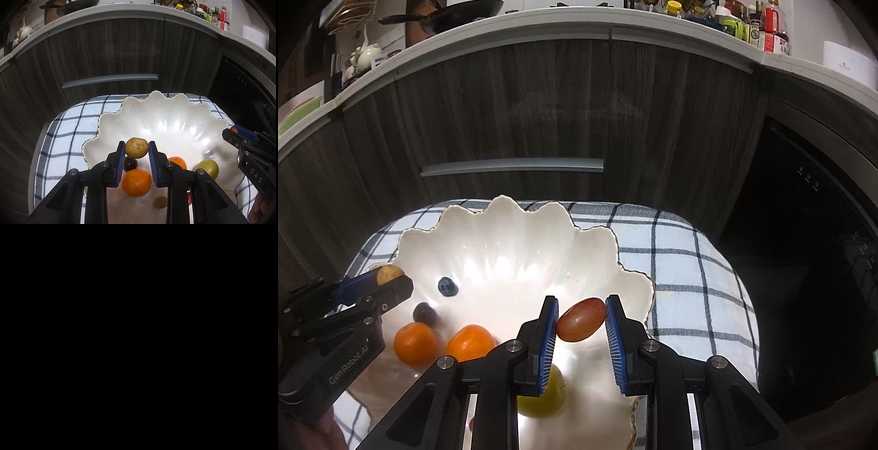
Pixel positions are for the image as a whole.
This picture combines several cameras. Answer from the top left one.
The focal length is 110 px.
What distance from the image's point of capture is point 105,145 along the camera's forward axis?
170mm

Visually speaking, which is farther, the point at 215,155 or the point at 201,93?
the point at 201,93

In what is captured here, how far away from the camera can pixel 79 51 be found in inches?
15.51

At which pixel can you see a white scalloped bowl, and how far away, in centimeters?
(172, 110), 23.1 centimeters

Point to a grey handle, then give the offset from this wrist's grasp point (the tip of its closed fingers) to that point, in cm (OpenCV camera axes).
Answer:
(110, 80), offset (-14.2, -23.8, 41.0)

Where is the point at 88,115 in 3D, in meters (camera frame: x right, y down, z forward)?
(-0.131, -0.007, 0.266)

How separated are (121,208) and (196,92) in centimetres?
79.1

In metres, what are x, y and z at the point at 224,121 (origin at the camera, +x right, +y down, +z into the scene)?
(0.194, 0.009, 0.175)

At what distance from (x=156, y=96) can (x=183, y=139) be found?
11.3cm

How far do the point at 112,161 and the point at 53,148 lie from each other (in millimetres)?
208

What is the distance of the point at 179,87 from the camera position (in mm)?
629

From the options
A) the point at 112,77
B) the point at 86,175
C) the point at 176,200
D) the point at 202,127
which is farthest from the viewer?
the point at 112,77

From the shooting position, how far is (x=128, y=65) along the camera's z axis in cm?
49.7

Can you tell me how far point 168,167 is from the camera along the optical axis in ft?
0.238

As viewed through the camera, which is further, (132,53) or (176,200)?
(132,53)

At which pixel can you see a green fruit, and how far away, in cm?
(208,168), 12.8 cm

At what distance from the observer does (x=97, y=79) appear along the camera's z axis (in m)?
0.531

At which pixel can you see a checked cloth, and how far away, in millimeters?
(68, 124), 240 millimeters

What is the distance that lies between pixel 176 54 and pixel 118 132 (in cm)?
51.3

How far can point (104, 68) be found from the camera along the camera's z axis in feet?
1.622

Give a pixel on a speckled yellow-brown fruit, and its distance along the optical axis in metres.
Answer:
[136,147], 0.107 metres

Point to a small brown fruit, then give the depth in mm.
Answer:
(160, 202), 119 mm

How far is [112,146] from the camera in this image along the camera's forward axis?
0.596ft
